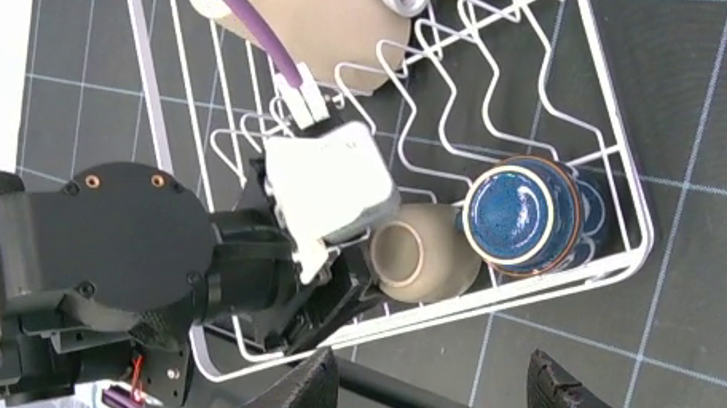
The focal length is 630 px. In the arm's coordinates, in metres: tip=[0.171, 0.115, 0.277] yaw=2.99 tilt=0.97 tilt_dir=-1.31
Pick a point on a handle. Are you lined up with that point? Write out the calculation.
Handle: at (410, 3)
Spot straight below the gripper: (658, 310)
Gap right in the picture ≈ -0.151 m
Gap up in the picture ≈ 0.199 m
Picture right, in the arm's axes = (cos(yaw), sin(yaw)) = (cos(2.99), sin(2.99)) = (-0.989, 0.151)
Picture up, in the arm's axes = (-sin(yaw), cos(yaw)) = (-0.151, -0.989)
Move = gap right · picture right + gap up · picture up = -0.151 · (-0.989, 0.151) + 0.199 · (-0.151, -0.989) = (0.119, -0.220) m
Target = tip + move = (0.171, 0.115) + (0.119, -0.220) = (0.290, -0.105) m
Distance to move = √(0.119² + (-0.220)²) = 0.250 m
Lined up (within 0.02 m)? 0.250 ≥ 0.02, so no
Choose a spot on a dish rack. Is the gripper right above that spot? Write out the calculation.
Dish rack: at (456, 24)
Spot straight below the gripper: (658, 310)
Gap right in the picture ≈ -0.139 m
Gap up in the picture ≈ 0.197 m
Picture right, in the arm's axes = (cos(yaw), sin(yaw)) = (cos(2.99), sin(2.99)) = (-0.989, 0.151)
Picture up, in the arm's axes = (-sin(yaw), cos(yaw)) = (-0.151, -0.989)
Move = gap right · picture right + gap up · picture up = -0.139 · (-0.989, 0.151) + 0.197 · (-0.151, -0.989) = (0.108, -0.216) m
Target = tip + move = (0.171, 0.115) + (0.108, -0.216) = (0.279, -0.101) m
Distance to move = √(0.108² + (-0.216)²) = 0.241 m
Lined up (within 0.02 m)? 0.241 ≥ 0.02, so no
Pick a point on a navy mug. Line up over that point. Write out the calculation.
Navy mug: at (533, 214)
Spot straight below the gripper: (658, 310)
Gap right in the picture ≈ -0.040 m
Gap up in the picture ≈ 0.051 m
Picture right, in the arm's axes = (cos(yaw), sin(yaw)) = (cos(2.99), sin(2.99)) = (-0.989, 0.151)
Picture up, in the arm's axes = (-sin(yaw), cos(yaw)) = (-0.151, -0.989)
Move = gap right · picture right + gap up · picture up = -0.040 · (-0.989, 0.151) + 0.051 · (-0.151, -0.989) = (0.032, -0.056) m
Target = tip + move = (0.171, 0.115) + (0.032, -0.056) = (0.203, 0.059) m
Distance to move = √(0.032² + (-0.056)²) = 0.064 m
Already lined up (within 0.02 m)? 0.064 ≥ 0.02, so no
